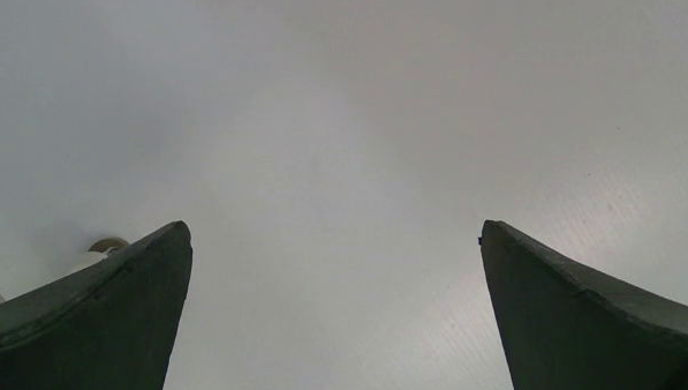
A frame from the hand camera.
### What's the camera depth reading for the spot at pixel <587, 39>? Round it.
33 cm or so.

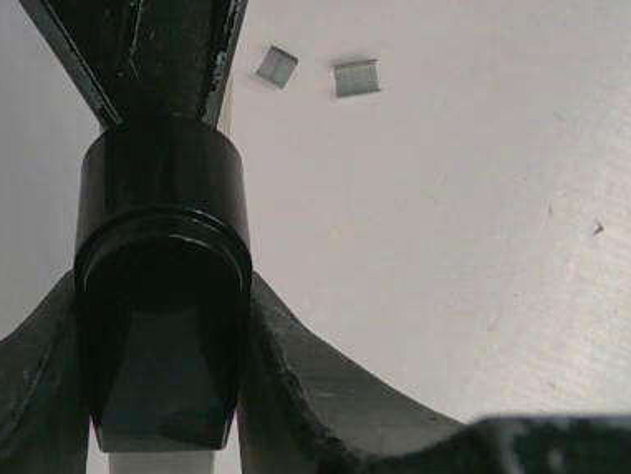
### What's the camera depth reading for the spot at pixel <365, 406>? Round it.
8 cm or so.

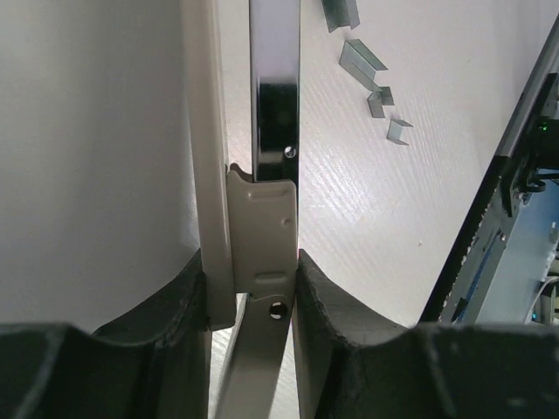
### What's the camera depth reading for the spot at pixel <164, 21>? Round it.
12 cm or so.

